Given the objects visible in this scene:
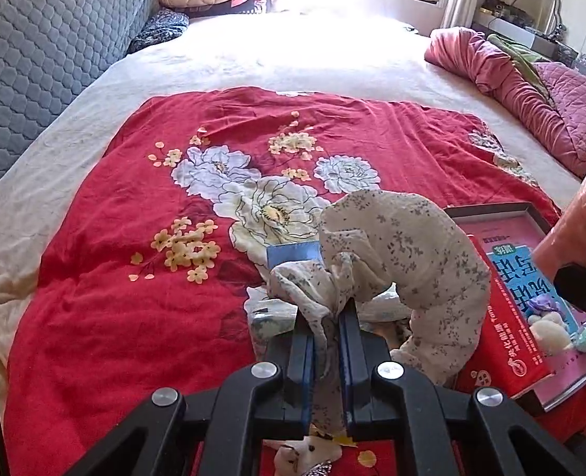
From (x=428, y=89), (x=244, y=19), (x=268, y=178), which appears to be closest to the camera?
(x=268, y=178)

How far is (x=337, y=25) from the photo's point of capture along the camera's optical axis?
136.1cm

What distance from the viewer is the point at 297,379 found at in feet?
0.254

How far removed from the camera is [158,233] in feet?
1.288

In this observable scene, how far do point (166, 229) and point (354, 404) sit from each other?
0.380 m

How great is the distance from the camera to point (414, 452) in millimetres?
51

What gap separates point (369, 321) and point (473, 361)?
0.337ft

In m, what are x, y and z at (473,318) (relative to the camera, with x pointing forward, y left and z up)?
(0.113, -0.073, -0.034)

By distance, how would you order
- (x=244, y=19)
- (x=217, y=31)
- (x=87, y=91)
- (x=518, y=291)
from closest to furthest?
(x=518, y=291)
(x=87, y=91)
(x=217, y=31)
(x=244, y=19)

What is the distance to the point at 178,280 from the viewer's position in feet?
1.161

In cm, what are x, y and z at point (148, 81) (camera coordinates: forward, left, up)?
(74.7, 40.9, 42.0)

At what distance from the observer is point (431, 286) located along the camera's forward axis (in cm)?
10.9

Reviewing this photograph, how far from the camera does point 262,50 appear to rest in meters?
0.959

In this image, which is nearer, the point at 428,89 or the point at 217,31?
the point at 428,89

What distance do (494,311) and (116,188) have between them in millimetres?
513

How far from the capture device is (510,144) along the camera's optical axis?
0.665 metres

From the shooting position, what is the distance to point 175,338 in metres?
0.303

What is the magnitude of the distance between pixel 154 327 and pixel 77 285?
13.3 centimetres

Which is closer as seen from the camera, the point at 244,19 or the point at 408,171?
the point at 408,171

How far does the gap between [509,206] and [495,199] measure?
0.144ft

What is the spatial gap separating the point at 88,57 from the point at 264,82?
62.6 cm

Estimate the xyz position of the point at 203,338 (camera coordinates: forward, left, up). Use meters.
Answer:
(0.308, 0.093, -0.102)
